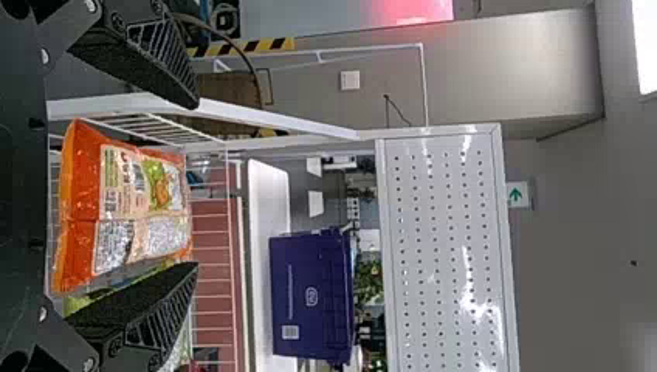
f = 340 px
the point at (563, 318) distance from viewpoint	253 cm
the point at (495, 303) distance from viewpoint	49 cm
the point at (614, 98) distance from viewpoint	192 cm
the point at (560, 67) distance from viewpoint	204 cm
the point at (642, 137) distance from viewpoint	174 cm
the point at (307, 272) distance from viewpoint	140 cm
